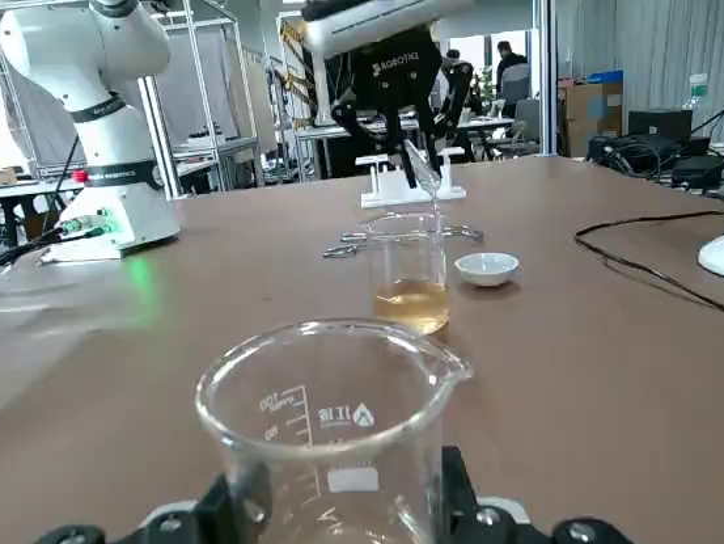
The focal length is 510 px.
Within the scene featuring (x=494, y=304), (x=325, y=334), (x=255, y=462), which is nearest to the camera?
(x=255, y=462)

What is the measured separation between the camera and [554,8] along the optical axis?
1.41m

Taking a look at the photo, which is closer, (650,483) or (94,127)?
(650,483)

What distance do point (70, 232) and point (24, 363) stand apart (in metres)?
0.42

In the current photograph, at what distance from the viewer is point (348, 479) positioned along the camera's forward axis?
11.4cm

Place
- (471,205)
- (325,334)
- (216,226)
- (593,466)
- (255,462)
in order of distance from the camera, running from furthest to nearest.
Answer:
(216,226)
(471,205)
(593,466)
(325,334)
(255,462)

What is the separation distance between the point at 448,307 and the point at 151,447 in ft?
0.91

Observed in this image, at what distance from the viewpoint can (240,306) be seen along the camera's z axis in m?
0.59

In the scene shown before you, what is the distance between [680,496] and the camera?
24.6cm

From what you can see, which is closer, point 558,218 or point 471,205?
point 558,218

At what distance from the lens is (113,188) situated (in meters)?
0.88

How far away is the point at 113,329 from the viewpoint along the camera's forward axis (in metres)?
0.56

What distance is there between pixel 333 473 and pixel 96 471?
0.921 feet

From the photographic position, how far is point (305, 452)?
0.11m

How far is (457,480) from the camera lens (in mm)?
122

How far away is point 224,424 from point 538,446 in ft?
0.75

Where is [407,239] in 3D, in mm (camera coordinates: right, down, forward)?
(40, -28, 438)

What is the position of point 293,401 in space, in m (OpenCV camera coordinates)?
(-0.021, 0.041, 0.158)

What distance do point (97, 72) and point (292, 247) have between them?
0.41m

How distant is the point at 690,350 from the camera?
1.235 feet

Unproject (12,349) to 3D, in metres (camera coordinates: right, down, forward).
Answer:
(-0.368, 0.082, 0.540)

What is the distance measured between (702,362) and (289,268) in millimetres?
500

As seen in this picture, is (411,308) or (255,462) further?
(411,308)
